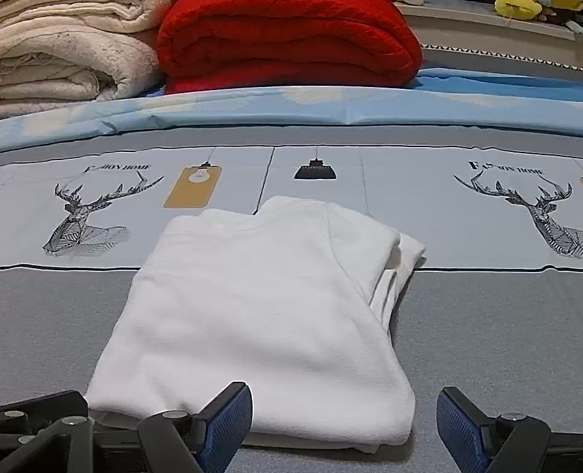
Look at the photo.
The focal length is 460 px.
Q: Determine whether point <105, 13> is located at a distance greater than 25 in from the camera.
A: Yep
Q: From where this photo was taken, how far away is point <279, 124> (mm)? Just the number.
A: 819
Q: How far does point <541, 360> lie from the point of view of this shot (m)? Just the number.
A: 0.340
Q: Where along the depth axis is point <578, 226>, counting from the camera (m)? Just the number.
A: 0.515
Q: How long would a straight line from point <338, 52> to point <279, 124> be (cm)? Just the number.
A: 24.4
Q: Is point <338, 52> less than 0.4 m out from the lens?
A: Nope
